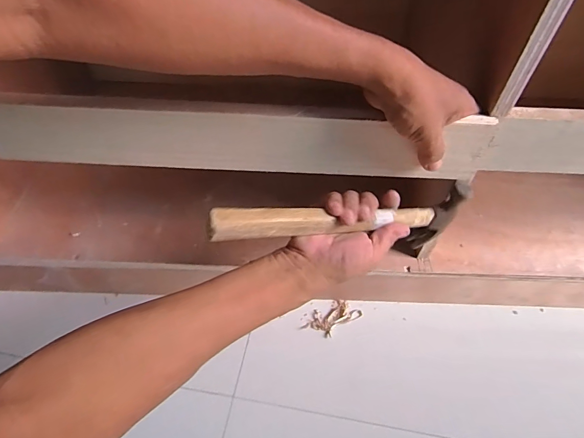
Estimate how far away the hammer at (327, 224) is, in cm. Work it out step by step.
Edge pixels: (209, 239), (456, 210)
Actual size parallel to the image plane ≈ 27.3 cm
Size in pixels = √((456 − 209)² + (239 − 210)²) = 249 px
Focal length ≈ 380 px
Depth = focal length × actual size ÷ size in pixels = 380 × 27.3 ÷ 249 = 41.7 cm
